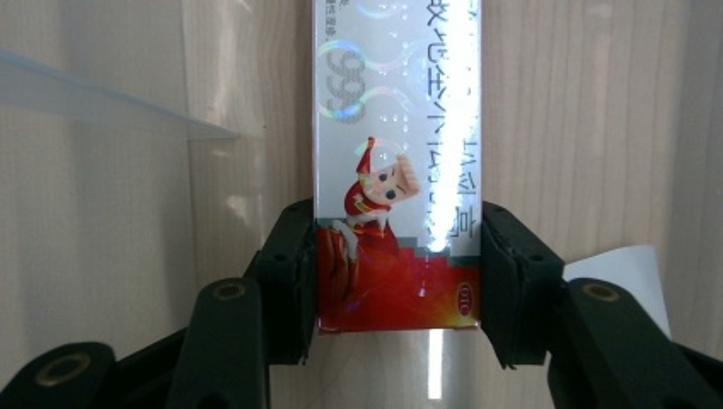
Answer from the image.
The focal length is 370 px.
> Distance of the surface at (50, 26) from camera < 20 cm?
Yes
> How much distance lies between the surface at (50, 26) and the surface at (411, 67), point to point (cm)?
~11.4 cm
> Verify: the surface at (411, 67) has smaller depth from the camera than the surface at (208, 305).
No
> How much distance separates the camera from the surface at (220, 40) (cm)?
~11.7 cm
